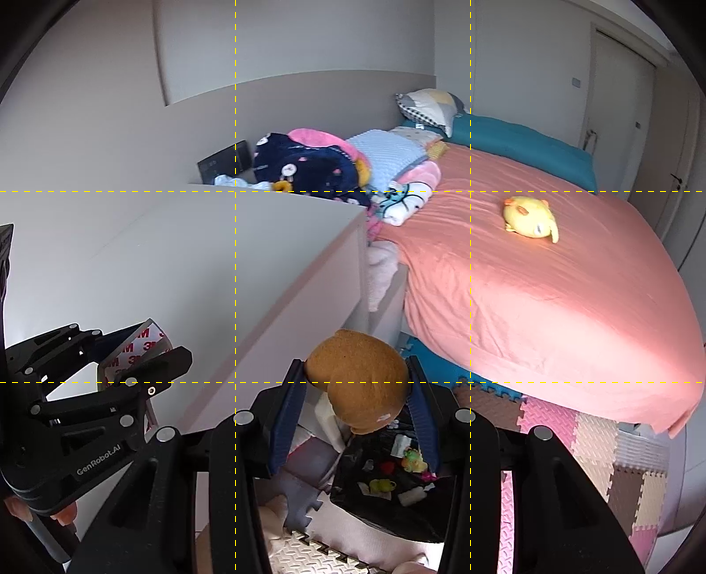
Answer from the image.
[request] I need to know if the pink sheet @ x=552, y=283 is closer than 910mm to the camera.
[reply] yes
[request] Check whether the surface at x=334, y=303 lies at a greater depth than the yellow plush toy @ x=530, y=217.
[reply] no
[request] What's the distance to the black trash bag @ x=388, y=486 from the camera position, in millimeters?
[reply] 687mm
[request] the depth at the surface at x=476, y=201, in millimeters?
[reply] 941mm
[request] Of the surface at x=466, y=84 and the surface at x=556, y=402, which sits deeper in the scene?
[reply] the surface at x=466, y=84
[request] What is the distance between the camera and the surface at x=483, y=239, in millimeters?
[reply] 772mm
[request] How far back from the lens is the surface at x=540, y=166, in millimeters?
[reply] 1284mm
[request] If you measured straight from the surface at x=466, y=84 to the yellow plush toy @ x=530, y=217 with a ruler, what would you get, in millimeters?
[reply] 2210mm
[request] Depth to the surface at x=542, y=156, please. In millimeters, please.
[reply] 1245mm
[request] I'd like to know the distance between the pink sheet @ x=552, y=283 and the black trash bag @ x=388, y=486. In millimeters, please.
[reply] 783mm
